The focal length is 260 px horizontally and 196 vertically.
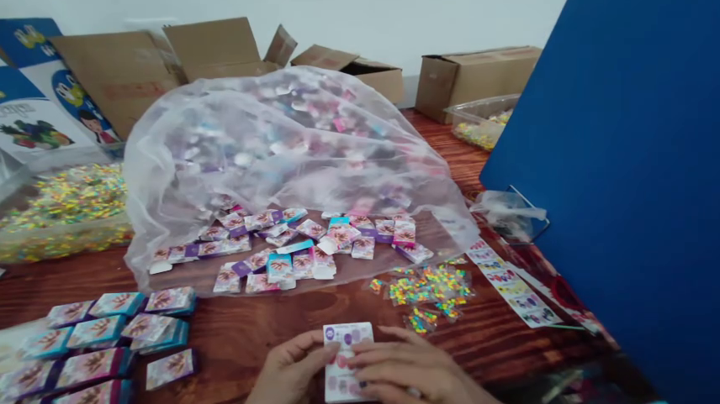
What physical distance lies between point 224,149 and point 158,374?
1.844ft

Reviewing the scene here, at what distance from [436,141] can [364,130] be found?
1.088 ft

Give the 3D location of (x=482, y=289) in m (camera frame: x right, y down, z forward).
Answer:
(0.207, 0.200, 0.459)

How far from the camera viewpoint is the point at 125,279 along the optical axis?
0.469 meters

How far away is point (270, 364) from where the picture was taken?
253mm

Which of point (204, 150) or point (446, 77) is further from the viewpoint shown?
point (446, 77)

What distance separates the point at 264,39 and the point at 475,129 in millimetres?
738

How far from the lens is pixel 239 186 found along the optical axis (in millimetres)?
612

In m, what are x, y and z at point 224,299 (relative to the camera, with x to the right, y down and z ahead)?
(-0.235, 0.224, 0.430)

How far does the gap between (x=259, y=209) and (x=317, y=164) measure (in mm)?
191

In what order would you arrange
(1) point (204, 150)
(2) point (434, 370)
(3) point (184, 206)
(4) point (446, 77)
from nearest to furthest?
1. (2) point (434, 370)
2. (3) point (184, 206)
3. (1) point (204, 150)
4. (4) point (446, 77)

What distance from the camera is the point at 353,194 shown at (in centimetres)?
56.0

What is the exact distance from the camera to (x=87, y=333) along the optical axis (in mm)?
336

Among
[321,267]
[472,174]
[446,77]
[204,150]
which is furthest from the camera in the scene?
[446,77]

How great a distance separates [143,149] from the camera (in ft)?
1.640

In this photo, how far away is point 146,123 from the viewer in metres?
0.577

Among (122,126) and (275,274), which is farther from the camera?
(122,126)

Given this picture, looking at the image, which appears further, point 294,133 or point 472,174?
point 472,174

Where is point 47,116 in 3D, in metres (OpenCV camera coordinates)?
(-0.800, -0.293, 0.630)

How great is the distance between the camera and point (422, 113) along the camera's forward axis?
1.153 m

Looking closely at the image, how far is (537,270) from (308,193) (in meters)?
0.501

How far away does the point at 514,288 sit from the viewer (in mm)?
465

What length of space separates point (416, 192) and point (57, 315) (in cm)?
70.2
